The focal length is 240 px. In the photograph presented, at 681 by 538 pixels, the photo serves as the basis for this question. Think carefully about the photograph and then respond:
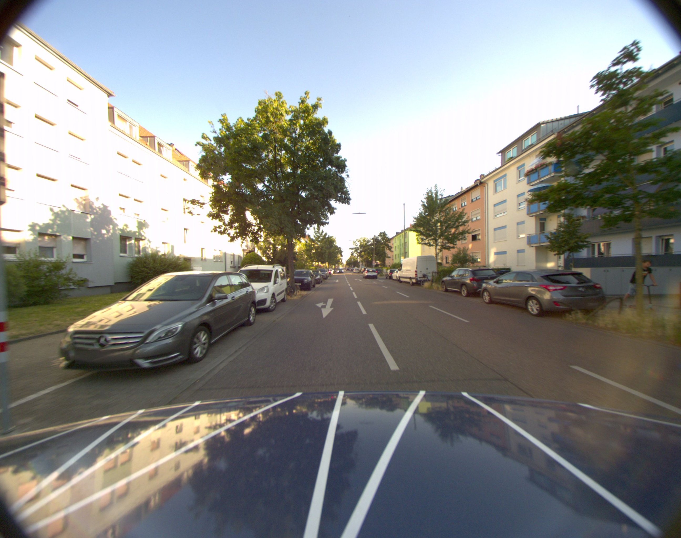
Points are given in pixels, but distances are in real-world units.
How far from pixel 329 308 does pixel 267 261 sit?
98.1ft

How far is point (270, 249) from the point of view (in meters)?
36.9

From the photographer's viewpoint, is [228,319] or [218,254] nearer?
[228,319]

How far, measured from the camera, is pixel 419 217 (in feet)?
57.1

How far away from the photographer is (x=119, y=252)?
51.4 ft

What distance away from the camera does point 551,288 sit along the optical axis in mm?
7177

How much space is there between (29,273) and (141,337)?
36.0ft

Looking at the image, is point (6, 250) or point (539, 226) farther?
point (539, 226)

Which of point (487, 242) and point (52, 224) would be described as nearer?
point (52, 224)

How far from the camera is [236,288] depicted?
6172 mm

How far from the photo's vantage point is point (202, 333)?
14.2 feet

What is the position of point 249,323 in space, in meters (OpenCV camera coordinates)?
(-2.61, 1.46, 6.73)

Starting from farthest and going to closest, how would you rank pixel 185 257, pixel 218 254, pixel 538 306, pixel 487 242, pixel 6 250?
1. pixel 487 242
2. pixel 218 254
3. pixel 185 257
4. pixel 6 250
5. pixel 538 306

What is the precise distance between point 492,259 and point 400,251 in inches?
1817

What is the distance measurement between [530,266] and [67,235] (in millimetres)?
34262

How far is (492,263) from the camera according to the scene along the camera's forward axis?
29.2 metres

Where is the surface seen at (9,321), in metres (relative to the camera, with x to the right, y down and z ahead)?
(-10.02, 1.50, 7.22)

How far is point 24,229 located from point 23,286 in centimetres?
416

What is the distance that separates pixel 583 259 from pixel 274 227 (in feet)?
74.6

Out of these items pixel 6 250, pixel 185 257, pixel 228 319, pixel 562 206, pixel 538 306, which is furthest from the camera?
pixel 185 257

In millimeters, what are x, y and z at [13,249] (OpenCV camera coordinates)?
(-14353, -953, 10435)

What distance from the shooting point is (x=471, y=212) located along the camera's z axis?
33.7 meters

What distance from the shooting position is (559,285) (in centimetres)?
718
